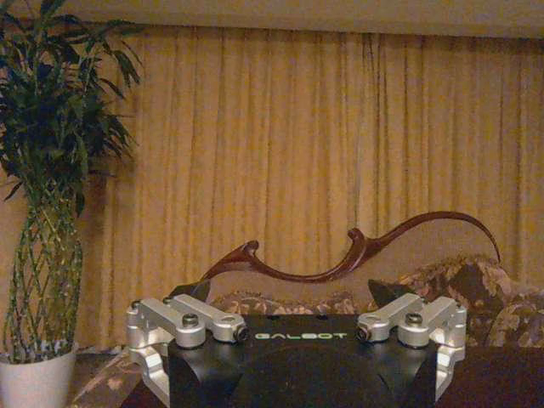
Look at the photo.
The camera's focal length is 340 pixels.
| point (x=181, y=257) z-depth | 2.351 m |
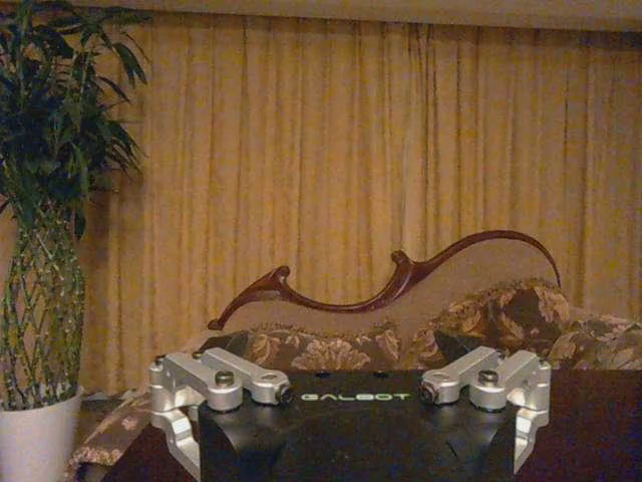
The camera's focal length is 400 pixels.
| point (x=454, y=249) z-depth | 1.919 m |
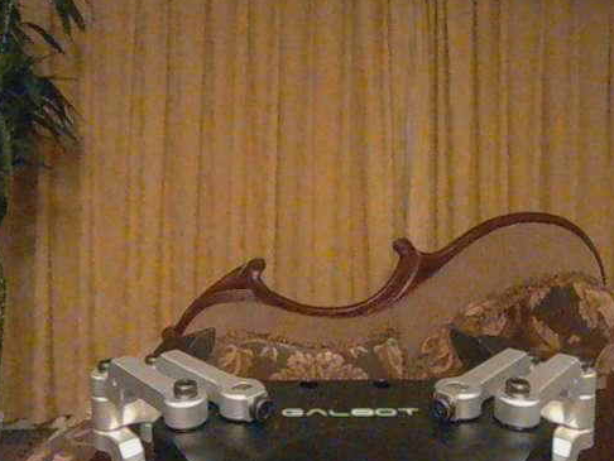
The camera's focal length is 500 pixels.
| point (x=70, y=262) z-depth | 2.342 m |
